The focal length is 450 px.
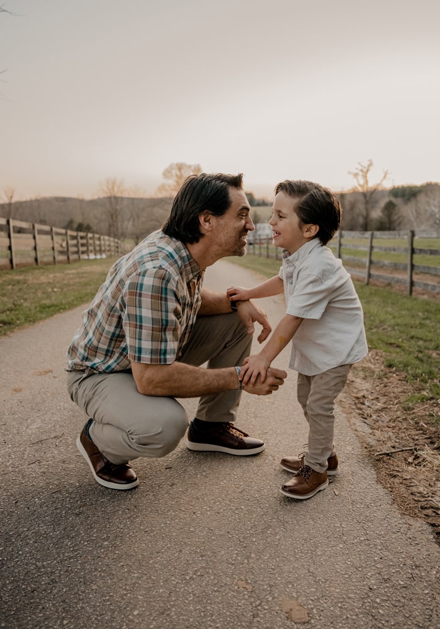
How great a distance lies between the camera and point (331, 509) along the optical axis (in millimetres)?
2305

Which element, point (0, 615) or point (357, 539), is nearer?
point (0, 615)

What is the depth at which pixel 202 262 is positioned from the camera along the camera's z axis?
2713 millimetres

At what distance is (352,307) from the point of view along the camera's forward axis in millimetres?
2547

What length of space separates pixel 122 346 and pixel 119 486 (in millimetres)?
762

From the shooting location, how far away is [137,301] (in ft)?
7.36

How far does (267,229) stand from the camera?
196 feet

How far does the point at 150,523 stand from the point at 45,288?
10277mm

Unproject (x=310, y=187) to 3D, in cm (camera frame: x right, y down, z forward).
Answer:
(51, -71, 250)

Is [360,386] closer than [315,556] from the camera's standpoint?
No

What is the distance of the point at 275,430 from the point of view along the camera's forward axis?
326 centimetres

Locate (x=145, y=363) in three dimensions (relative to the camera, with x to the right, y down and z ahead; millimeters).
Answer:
(-383, 254, 2295)

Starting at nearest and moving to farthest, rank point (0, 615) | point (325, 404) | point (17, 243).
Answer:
point (0, 615), point (325, 404), point (17, 243)

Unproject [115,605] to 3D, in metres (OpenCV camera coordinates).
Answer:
(-0.39, 1.09, 1.67)

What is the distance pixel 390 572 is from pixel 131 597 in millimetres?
1056

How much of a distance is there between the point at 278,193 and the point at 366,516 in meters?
1.78

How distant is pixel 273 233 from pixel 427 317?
6390 millimetres

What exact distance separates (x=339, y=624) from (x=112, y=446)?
4.54ft

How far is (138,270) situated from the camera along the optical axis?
7.47ft

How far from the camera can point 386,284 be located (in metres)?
13.0

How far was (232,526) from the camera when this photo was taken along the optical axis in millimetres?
2145

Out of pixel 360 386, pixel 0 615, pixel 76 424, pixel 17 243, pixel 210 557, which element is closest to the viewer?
pixel 0 615

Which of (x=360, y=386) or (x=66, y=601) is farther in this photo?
(x=360, y=386)
